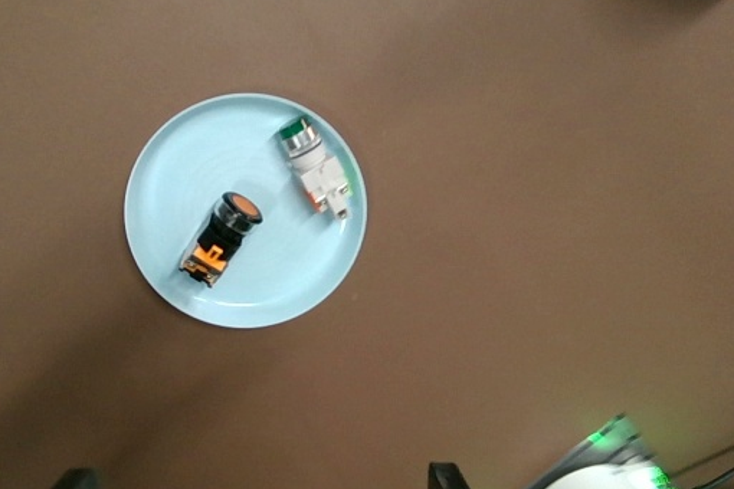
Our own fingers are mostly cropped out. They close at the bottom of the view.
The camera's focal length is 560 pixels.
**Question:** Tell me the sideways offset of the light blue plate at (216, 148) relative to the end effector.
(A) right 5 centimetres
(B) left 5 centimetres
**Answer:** (B) left 5 centimetres

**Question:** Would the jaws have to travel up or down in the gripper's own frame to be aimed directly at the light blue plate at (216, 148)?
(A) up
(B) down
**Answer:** (A) up

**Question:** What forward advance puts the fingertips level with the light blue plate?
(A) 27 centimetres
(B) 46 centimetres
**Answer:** (A) 27 centimetres

